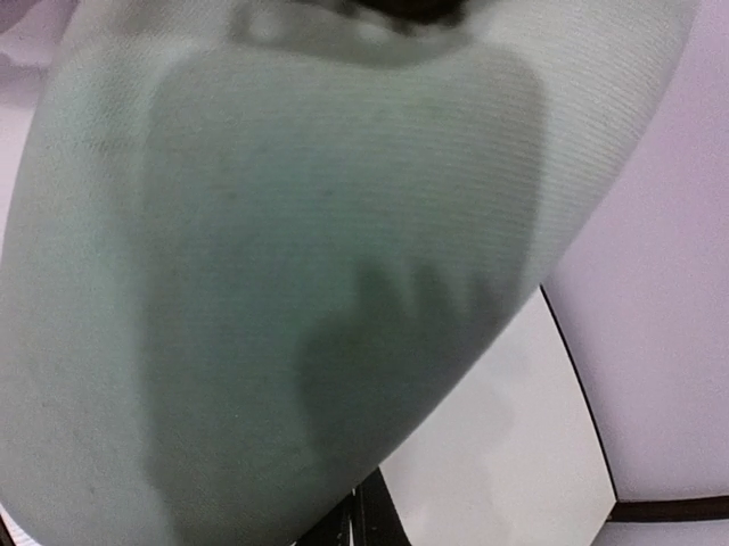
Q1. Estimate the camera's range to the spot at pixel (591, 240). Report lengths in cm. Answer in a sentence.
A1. The spot at pixel (591, 240) lies at roughly 49.6 centimetres from the camera.

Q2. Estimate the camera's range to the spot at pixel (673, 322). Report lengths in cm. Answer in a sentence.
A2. The spot at pixel (673, 322) lies at roughly 41.4 centimetres from the camera.

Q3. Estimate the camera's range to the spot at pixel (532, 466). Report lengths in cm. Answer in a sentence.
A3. The spot at pixel (532, 466) lies at roughly 42.7 centimetres from the camera.

